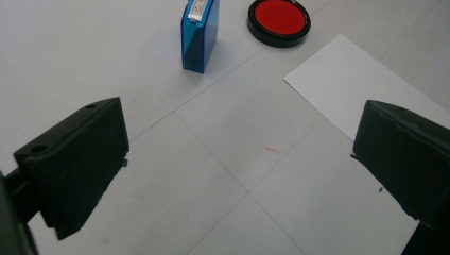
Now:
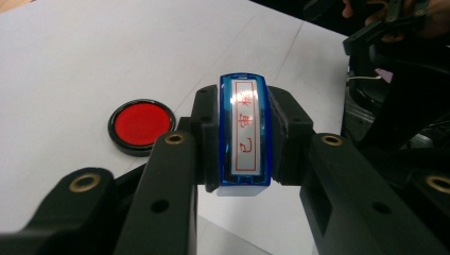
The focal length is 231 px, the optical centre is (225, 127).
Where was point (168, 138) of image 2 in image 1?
on the gripper
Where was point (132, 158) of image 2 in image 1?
[261, 45]
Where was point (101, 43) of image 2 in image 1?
out of view
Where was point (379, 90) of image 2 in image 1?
out of view
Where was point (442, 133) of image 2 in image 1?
out of view
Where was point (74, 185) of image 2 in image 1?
on the gripper
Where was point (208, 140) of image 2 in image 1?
moved
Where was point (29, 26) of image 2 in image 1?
out of view
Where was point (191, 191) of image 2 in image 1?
on the gripper
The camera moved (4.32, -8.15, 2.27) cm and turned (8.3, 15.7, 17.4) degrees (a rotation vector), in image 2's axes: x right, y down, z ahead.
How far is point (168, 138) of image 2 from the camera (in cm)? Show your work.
Same point in image 1: it moves with the camera, so can't triangulate
Estimated depth ≈ 7.9 cm
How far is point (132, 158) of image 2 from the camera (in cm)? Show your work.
Same point in image 1: (261, 45)
Lens distortion: small
Without the rotation = (261, 45) rotated by (-8.3, -15.7, -17.4) degrees = (178, 83)
Disparity in y = 83 - 158 = -75 px
Pixels from centre = 83 - 127 = -44 px
Depth = (focal length × move down - pixels from centre × move ahead) / disparity = (231 × (-8.15) - (-44) × 2.27) / (-75) = (-1882.65 - (-99.88)) / (-75) = -1782.77 / (-75) = 23.8 cm
